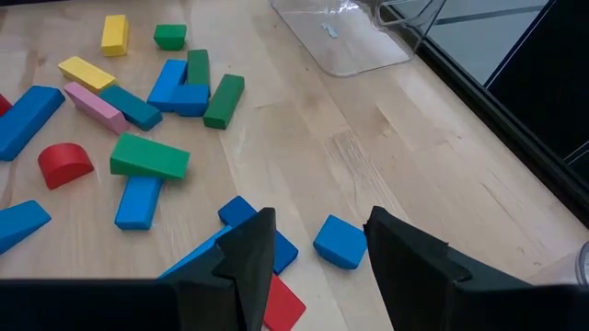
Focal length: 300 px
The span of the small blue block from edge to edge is 3.9 cm.
